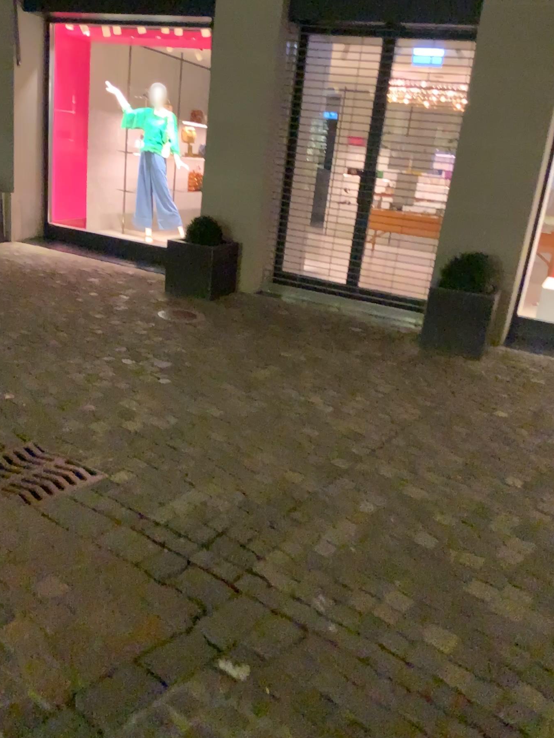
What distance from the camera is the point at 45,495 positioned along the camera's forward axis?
2624mm

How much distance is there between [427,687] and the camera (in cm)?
187

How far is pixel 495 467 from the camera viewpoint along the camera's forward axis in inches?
129

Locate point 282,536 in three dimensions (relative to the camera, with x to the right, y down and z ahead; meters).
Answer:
(0.02, 0.64, 2.53)

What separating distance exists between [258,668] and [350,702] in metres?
0.27

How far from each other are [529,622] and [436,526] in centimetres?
58

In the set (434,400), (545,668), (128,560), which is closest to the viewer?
(545,668)

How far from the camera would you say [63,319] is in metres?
4.83

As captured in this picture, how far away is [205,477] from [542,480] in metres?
1.63

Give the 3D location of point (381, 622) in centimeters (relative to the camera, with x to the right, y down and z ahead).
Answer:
(34, 81, 212)

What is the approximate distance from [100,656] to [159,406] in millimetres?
1864

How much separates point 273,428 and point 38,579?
1.60 metres

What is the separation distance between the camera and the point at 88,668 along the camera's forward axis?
1.78 meters

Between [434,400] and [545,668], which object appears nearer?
[545,668]

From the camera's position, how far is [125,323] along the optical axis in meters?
4.90

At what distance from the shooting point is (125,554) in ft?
7.55

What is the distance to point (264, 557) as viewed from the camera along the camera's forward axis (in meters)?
2.39

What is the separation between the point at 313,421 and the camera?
142 inches

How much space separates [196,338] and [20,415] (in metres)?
1.64

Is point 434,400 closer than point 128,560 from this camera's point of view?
No

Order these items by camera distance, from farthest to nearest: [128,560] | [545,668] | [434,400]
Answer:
1. [434,400]
2. [128,560]
3. [545,668]

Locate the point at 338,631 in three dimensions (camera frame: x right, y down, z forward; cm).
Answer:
(19, 82, 205)
